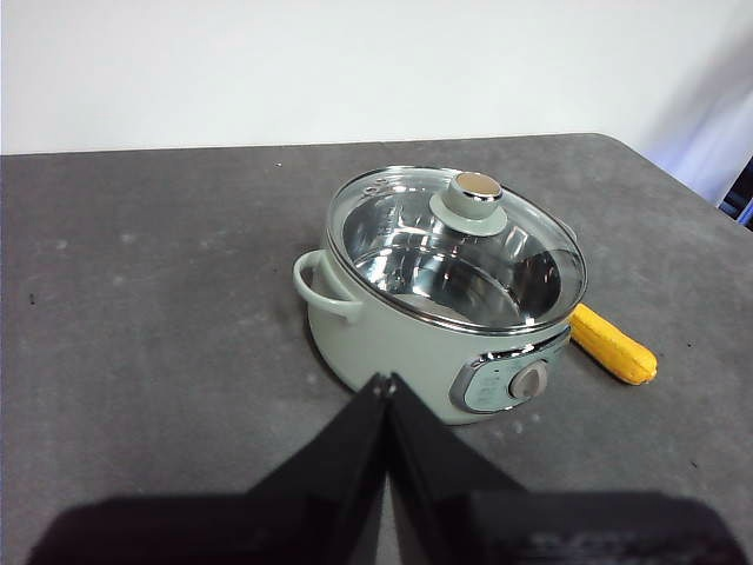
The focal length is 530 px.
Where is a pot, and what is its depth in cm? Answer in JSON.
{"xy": [441, 296], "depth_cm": 59.5}
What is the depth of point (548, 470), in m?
0.48
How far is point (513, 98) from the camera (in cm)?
99.2
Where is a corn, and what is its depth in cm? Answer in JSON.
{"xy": [611, 344], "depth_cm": 57.2}
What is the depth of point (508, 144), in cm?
101.3
